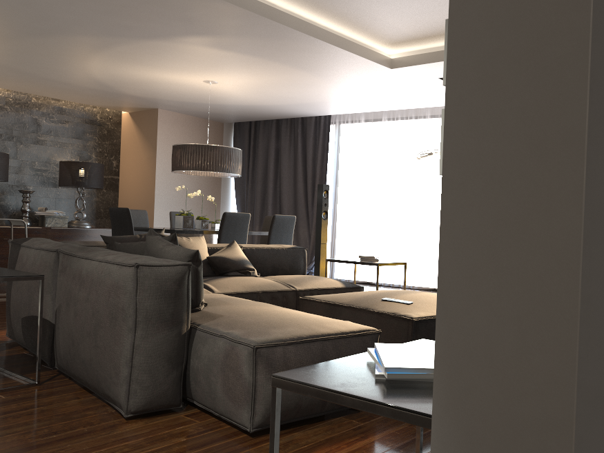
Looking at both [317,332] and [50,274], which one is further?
[50,274]

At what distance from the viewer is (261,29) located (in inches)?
204

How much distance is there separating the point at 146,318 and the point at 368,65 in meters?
4.19

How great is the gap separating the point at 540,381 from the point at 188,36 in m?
5.36

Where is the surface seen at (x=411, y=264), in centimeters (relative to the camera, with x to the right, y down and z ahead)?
(158, 55, 864)

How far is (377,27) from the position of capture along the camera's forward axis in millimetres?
5472

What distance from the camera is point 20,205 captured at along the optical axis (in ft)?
29.0

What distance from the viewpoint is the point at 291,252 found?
18.0 feet

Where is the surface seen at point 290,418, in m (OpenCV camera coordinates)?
(-0.05, 0.82, 2.59)

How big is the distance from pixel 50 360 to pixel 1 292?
149 inches

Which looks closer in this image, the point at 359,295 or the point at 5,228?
the point at 359,295

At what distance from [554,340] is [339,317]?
3158 millimetres

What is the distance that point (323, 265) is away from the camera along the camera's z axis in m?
5.94

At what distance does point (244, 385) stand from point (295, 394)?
0.73 ft

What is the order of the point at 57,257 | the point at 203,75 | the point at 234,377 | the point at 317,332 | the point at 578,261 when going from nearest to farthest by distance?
the point at 578,261 → the point at 234,377 → the point at 317,332 → the point at 57,257 → the point at 203,75

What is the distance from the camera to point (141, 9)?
16.1 ft

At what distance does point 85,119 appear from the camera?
9.50 metres

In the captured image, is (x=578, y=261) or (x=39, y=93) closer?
(x=578, y=261)

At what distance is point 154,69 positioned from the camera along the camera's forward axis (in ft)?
22.5

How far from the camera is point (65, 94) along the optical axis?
8.64 metres

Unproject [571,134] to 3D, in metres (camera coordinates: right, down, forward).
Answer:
(0.29, -0.10, 0.63)

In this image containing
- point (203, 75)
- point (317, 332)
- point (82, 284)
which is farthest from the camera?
point (203, 75)

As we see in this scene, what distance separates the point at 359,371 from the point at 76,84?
7524 millimetres
